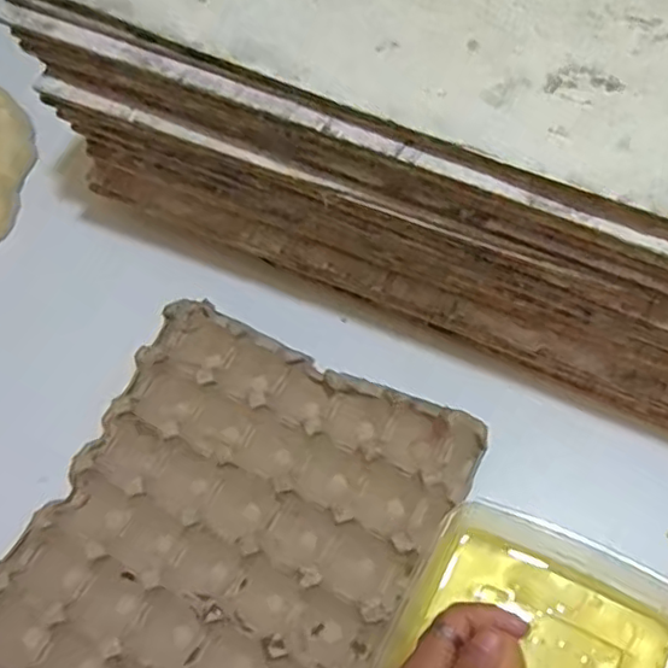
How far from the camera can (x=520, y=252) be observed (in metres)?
0.45

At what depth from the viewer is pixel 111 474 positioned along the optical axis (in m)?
0.58

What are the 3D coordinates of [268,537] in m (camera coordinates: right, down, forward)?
(-0.048, 0.154, 0.538)

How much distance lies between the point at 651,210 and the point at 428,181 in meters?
0.14

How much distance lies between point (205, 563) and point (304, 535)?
3.09 inches

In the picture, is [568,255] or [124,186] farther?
[124,186]

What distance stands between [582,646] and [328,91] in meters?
0.42

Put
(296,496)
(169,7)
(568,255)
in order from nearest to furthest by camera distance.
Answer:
(568,255), (169,7), (296,496)

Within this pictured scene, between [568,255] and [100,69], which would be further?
[100,69]

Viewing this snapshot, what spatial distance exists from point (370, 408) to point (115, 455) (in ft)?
0.69

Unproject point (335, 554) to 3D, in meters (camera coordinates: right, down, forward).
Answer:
(0.002, 0.167, 0.531)

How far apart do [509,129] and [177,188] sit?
1.073 ft

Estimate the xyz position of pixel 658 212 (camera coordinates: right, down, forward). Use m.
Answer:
(0.177, -0.065, 0.375)

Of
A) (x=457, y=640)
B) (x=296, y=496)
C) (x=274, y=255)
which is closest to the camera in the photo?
(x=457, y=640)

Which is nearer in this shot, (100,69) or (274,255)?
(100,69)

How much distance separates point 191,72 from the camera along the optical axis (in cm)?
48.3

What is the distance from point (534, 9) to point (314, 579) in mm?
407

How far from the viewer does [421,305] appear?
59.1 cm

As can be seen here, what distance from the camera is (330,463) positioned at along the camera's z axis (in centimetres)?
55.8

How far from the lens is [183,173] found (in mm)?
626

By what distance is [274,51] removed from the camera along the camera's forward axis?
46.4cm

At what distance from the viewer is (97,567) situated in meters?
0.54

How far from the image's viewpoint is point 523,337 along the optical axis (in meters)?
0.55
